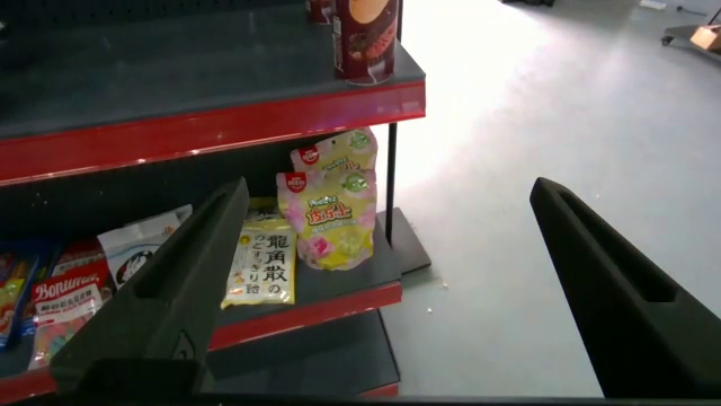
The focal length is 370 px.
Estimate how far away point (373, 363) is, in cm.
101.9
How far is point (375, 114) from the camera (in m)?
0.40
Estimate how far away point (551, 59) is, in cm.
247.6
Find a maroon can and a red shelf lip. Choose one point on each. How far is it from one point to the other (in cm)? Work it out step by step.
Maroon can: pixel (366, 23), depth ≈ 34.2 cm
Red shelf lip: pixel (114, 146), depth ≈ 35.3 cm
Offset across the image ≈ 26.8 cm
Depth offset = 35.3 − 34.2 = 1.1 cm
Total distance = √(offset across the image² + depth offset²) = √(26.8² + 1.1²) = 26.8 cm
